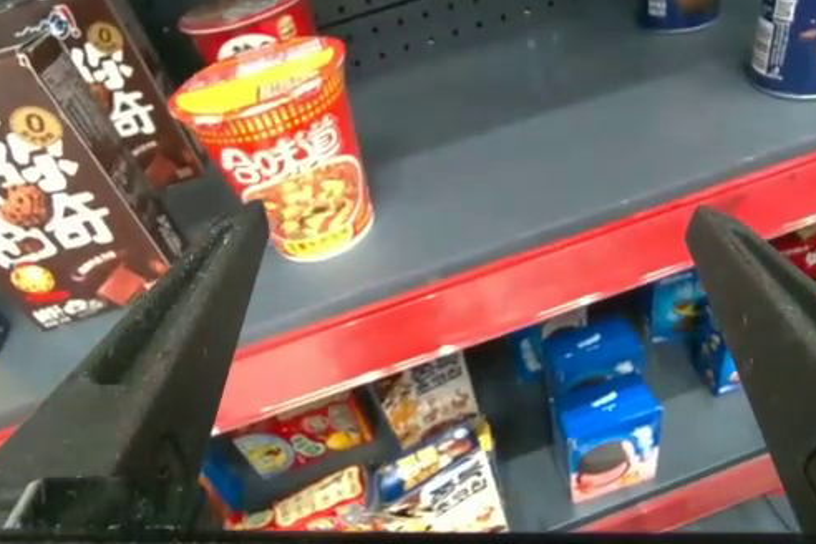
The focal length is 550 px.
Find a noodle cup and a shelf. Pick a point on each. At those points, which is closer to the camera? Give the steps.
Noodle cup: pixel (277, 145), depth: about 26.0 cm
Shelf: pixel (569, 130), depth: about 38.0 cm
Comparison: 26.0 < 38.0
Closer: noodle cup
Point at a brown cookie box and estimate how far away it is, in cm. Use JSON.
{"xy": [19, 179], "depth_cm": 26.2}
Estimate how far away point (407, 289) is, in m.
0.297
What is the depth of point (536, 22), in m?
0.524
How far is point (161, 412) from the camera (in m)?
0.075
